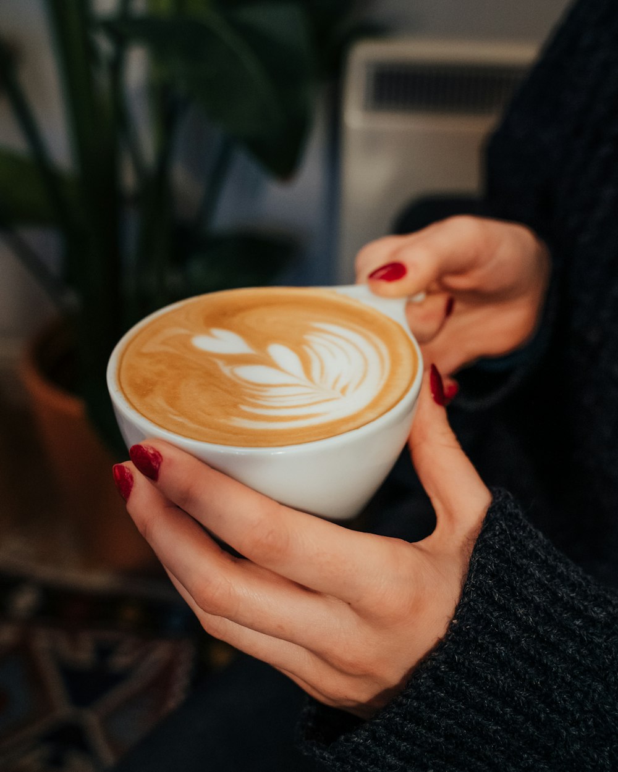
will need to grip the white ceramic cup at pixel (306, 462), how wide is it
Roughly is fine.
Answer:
90 millimeters
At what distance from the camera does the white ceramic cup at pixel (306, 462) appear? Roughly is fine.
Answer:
280 millimeters
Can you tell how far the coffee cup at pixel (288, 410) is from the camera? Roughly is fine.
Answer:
305 millimeters
